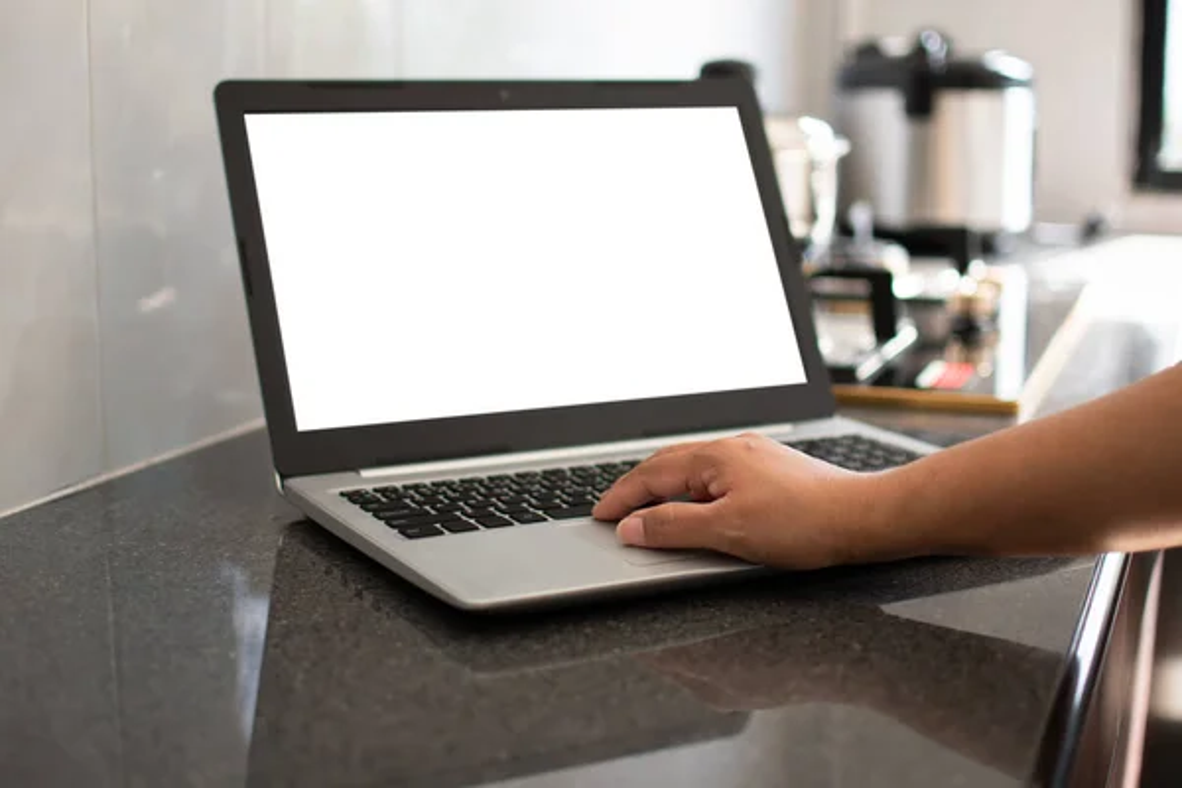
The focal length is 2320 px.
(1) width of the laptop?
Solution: ~0.33 meters
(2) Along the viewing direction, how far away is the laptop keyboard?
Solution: ~1.33 meters
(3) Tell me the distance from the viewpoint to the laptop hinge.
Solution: ~1.43 meters
